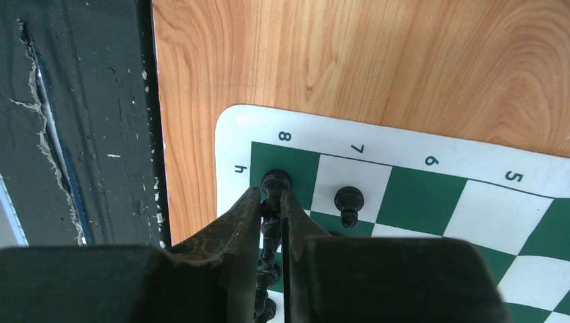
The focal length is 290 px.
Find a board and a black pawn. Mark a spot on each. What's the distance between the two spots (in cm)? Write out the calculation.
Board: pixel (476, 192), depth: about 14.5 cm
Black pawn: pixel (349, 198), depth: about 15.3 cm
Offset across the image: about 6.3 cm
Depth offset = 15.3 - 14.5 = 0.8 cm
Distance = sqrt(offset across the image^2 + depth offset^2) = sqrt(6.3^2 + 0.8^2) = 6.4 cm
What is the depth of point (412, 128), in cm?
13.8
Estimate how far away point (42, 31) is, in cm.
14.9
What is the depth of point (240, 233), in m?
0.09
